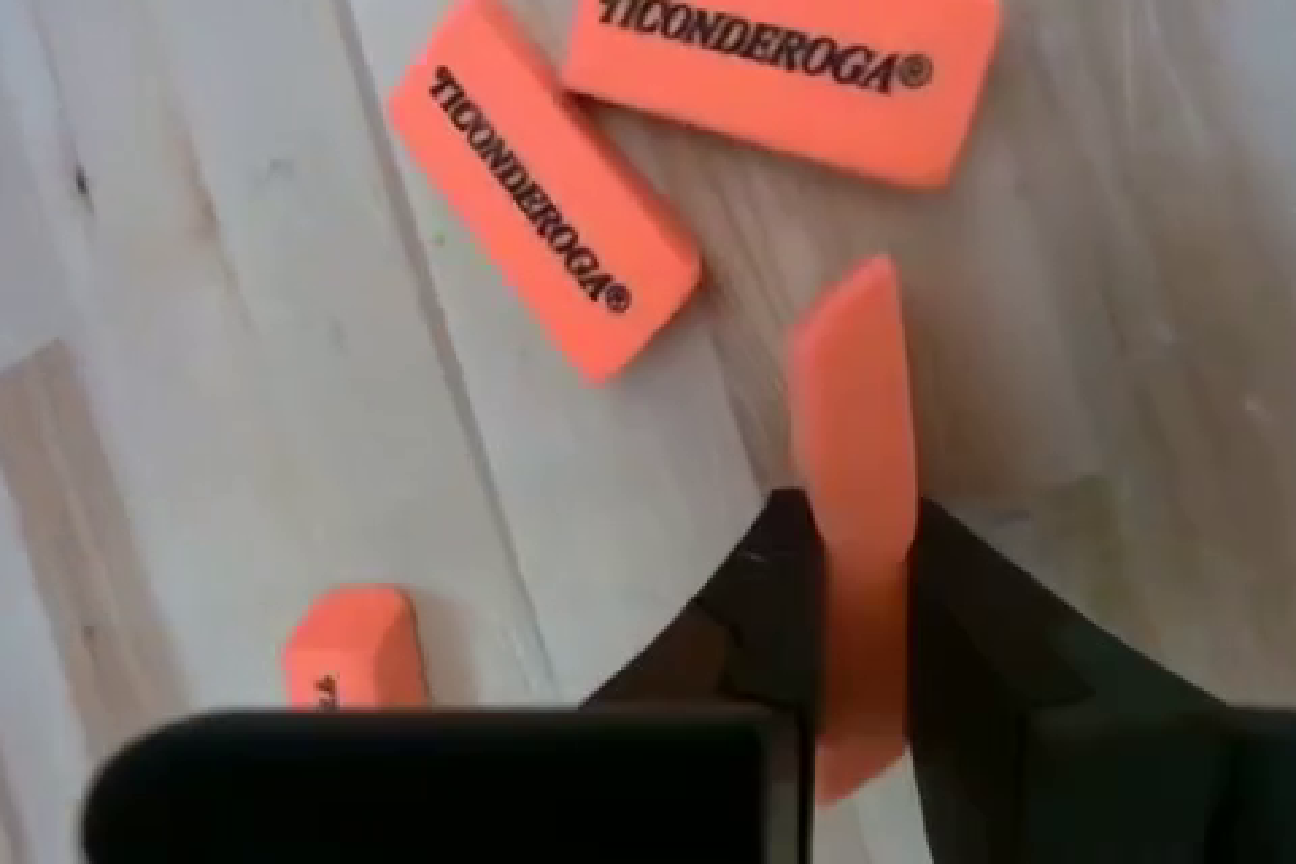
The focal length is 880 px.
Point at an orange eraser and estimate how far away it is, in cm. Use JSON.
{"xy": [576, 230], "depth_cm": 11.5}
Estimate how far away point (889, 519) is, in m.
0.092
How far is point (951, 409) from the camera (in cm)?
10.9
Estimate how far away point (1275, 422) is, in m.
0.095
